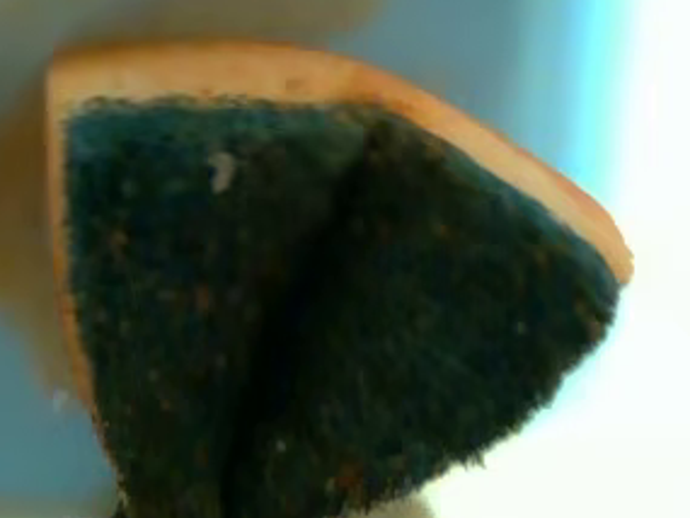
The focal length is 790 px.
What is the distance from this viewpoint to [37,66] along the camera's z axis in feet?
0.27

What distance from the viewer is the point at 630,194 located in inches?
4.61

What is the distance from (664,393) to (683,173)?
35 millimetres

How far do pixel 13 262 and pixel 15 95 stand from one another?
20mm

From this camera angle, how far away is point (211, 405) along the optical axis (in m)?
0.07

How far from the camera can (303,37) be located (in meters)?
0.10

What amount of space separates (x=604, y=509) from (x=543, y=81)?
0.07 m

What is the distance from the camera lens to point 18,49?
8.0cm

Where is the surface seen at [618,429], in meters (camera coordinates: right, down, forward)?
(0.041, 0.026, 0.130)

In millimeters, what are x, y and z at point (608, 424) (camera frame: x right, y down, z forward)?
(39, 25, 129)

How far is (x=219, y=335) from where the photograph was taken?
0.07 m

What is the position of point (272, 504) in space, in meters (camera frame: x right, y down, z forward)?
(-0.007, 0.023, 0.073)

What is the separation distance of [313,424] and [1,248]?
0.137 ft

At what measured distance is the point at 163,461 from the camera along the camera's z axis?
0.07 meters

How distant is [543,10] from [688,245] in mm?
43

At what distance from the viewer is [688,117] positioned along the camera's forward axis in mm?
117

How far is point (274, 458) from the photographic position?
0.07m
